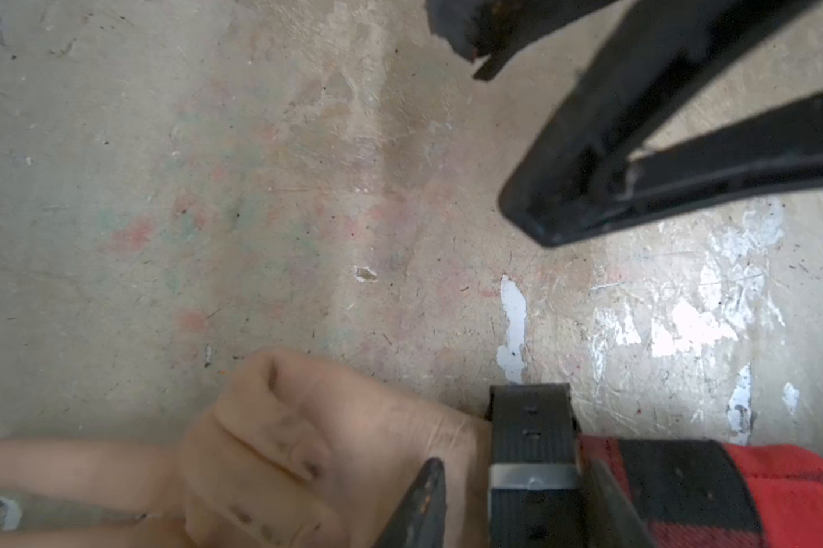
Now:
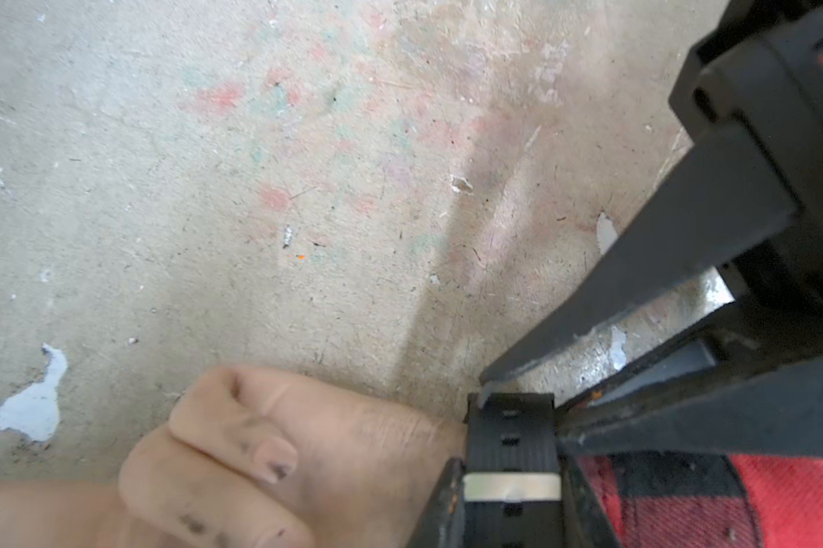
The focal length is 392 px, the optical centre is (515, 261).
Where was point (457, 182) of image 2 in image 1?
[361, 272]
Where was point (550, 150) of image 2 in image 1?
[447, 224]
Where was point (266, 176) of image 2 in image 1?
[183, 301]
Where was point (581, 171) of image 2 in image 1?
[478, 239]
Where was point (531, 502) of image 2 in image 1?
moved
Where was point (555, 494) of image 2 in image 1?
moved
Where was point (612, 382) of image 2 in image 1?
moved
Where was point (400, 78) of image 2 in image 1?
[296, 182]
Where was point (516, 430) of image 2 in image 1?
moved
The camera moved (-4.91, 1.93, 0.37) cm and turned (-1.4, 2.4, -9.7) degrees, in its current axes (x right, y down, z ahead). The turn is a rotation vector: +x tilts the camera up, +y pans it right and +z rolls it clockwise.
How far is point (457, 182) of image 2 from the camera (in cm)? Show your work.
Same point in image 1: (361, 272)
Lens distortion: small
With the camera's turn undone = (361, 272) rotated by (1.4, -2.4, 9.7) degrees = (343, 235)
Shift in x = 343 − 457 = -114 px
Pixels from centre = 343 − 515 = -172 px
Depth = (focal length × move right − pixels from centre × move ahead) / shift = (392 × (-4.91) − (-172) × 0.37) / (-114) = (-1924.72 − (-63.64)) / (-114) = -1861.08 / (-114) = 16.3 cm
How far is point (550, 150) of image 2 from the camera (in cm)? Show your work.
Same point in image 1: (447, 224)
Lens distortion: small
With the camera's turn undone = (447, 224) rotated by (1.4, -2.4, 9.7) degrees = (438, 202)
Shift in x = 438 − 550 = -112 px
Pixels from centre = 438 − 515 = -77 px
Depth = (focal length × move right − pixels from centre × move ahead) / shift = (392 × (-4.91) − (-77) × 0.37) / (-112) = (-1924.72 − (-28.49)) / (-112) = -1896.23 / (-112) = 16.9 cm
